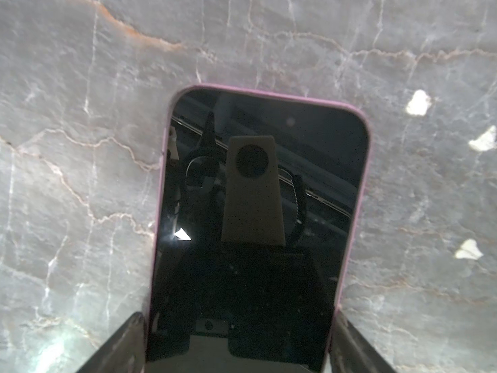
forward gap from the gripper tips along the gripper's pointing direction to the phone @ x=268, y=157 (centimeters) ... 2.2
horizontal and vertical gripper correction for the phone (centimeters; positive means right and up) ... (1.4, 6.0)
